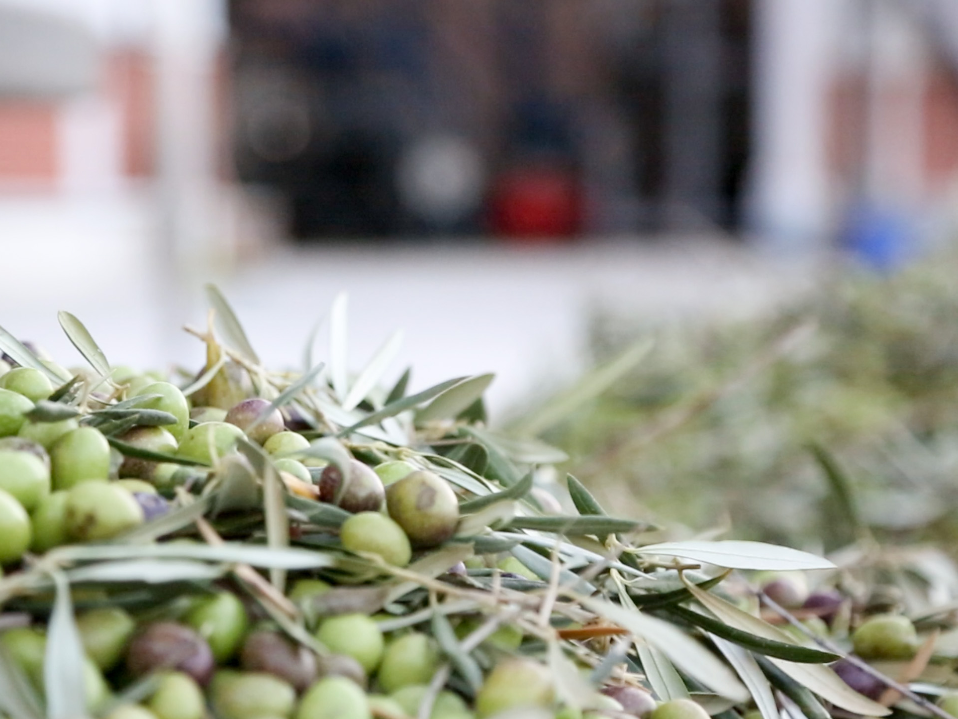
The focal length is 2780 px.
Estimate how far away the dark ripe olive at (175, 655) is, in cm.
69.4
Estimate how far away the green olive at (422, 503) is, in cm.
74.8
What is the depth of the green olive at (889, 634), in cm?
86.2
